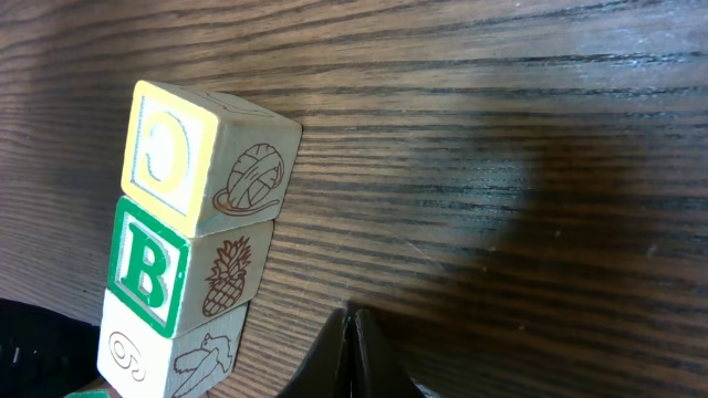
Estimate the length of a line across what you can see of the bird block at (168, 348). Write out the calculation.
True span ≈ 3.9 cm
Opposite edges: (100, 342), (234, 355)
Span in pixels = √((234 − 100)² + (355 − 342)²) = 135 px
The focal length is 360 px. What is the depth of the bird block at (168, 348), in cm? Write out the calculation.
Depth = focal length × true span / span in pixels = 360 × 3.9 / 135 = 10.4 cm
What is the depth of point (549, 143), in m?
0.072
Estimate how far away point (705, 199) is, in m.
0.062
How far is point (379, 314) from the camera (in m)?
0.095
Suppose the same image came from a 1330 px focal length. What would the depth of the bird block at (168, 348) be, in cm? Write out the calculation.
Depth = focal length × true span / span in pixels = 1330 × 3.9 / 135 = 38.4 cm
